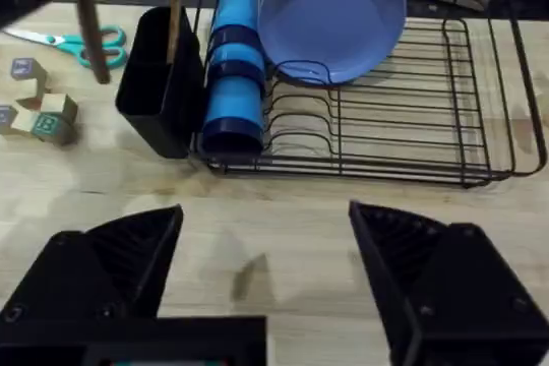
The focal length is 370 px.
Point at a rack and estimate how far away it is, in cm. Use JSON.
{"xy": [415, 125], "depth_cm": 51.9}
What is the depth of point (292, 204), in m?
0.479
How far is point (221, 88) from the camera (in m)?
0.440
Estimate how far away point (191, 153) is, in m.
0.428
